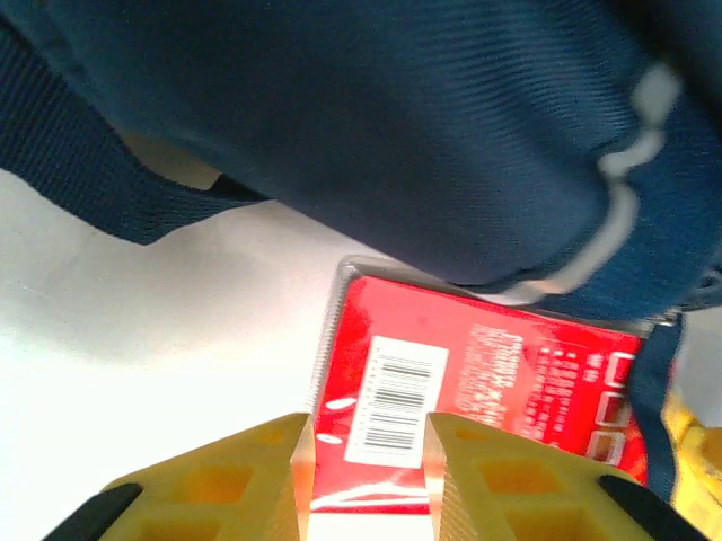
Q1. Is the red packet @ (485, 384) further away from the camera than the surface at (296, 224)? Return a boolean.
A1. True

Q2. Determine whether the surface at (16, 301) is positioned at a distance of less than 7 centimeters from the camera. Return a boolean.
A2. False

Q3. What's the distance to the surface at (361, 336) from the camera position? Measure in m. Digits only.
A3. 0.138

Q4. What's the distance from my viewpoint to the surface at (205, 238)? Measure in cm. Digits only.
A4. 11.7

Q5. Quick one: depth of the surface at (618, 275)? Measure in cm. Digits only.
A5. 10.0

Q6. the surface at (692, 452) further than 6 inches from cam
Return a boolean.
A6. True

